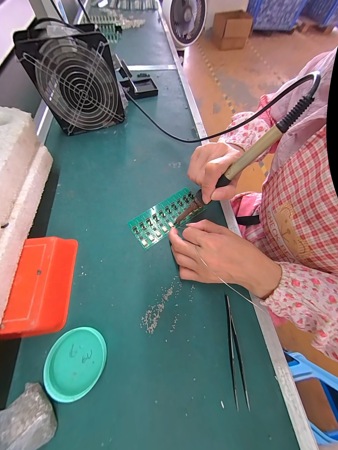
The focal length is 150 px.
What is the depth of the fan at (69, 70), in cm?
31.9
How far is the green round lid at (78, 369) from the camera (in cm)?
18.5
